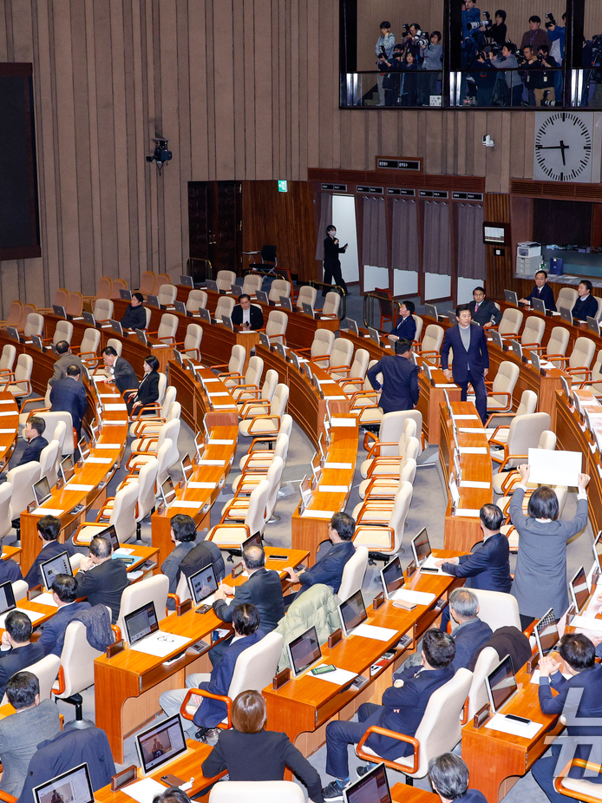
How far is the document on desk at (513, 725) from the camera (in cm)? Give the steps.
Edge pixels: (489, 719), (539, 731)
Actual span ≈ 26.5 cm
Span in the image = √((539 - 489)² + (731 - 719)²) = 51 px
Focal length ≈ 1090 px
Depth = focal length × actual span / span in the image = 1090 × 26.5 / 51 = 566.4 cm
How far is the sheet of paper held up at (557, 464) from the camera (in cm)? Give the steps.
Edge pixels: (527, 463), (581, 468)
Actual span ≈ 38.6 cm
Span in the image = √((581 - 527)² + (468 - 463)²) = 54 px
Depth = focal length × actual span / span in the image = 1090 × 38.6 / 54 = 779.1 cm
